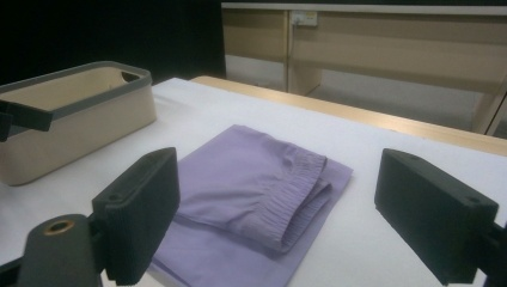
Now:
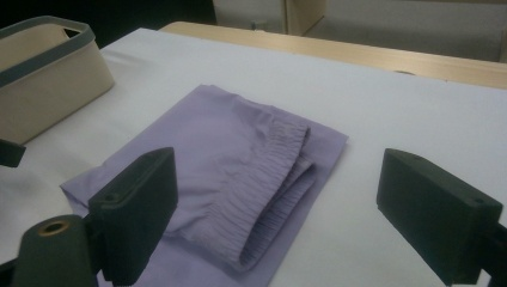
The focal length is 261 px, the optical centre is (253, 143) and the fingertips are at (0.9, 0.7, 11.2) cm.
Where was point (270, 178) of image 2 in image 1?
[300, 189]
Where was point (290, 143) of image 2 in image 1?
[313, 168]
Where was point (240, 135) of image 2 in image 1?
[271, 162]
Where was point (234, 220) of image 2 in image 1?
[277, 213]
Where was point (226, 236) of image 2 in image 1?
[271, 223]
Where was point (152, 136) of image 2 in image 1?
[196, 159]
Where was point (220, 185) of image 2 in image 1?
[264, 191]
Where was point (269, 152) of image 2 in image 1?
[296, 173]
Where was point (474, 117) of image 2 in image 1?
[446, 165]
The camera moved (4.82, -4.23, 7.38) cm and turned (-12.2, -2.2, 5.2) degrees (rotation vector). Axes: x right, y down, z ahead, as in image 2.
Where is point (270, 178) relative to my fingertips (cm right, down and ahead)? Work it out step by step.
Match in image 1: (300, 189)
Lens distortion: small
Without the rotation = (300, 189) rotated by (12.2, 2.2, -5.2) degrees = (311, 128)
Parallax in y = 128 − 178 = -50 px
Pixels from centre = 128 − 143 = -15 px
Depth = (focal length × move down − pixels from centre × move ahead) ÷ parallax = (261 × (-4.23) − (-15) × 7.38) ÷ (-50) = (-1104.03 − (-110.7)) ÷ (-50) = -993.33 ÷ (-50) = 19.9 cm
Right of the camera = (x − centre x) × depth ÷ focal length = (270 − 253) × 19.9 ÷ 261 = 1.3 cm
Down from the camera = (y − centre y) × depth ÷ focal length = (178 − 143) × 19.9 ÷ 261 = 2.7 cm
Offset = (right, down, depth) − fingertips = (1.3, 2.7, 19.9) − (0.9, 0.7, 11.2) = (0.4, 2.0, 8.7) cm
Between the fingers? no
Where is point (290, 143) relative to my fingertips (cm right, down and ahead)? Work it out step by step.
Match in image 1: (313, 168)
Lens distortion: small
Without the rotation = (313, 168) rotated by (12.2, 2.2, -5.2) degrees = (323, 106)
Parallax in y = 106 − 143 = -37 px
Pixels from centre = 106 − 143 = -37 px
Depth = (focal length × move down − pixels from centre × move ahead) ÷ parallax = (261 × (-4.23) − (-37) × 7.38) ÷ (-37) = (-1104.03 − (-273.06)) ÷ (-37) = -830.97 ÷ (-37) = 22.5 cm
Right of the camera = (x − centre x) × depth ÷ focal length = (290 − 253) × 22.5 ÷ 261 = 3.2 cm
Down from the camera = (y − centre y) × depth ÷ focal length = (143 − 143) × 22.5 ÷ 261 = 0.0 cm
Offset = (right, down, depth) − fingertips = (3.2, 0.0, 22.5) − (0.9, 0.7, 11.2) = (2.3, -0.7, 11.3) cm
Between the fingers? no
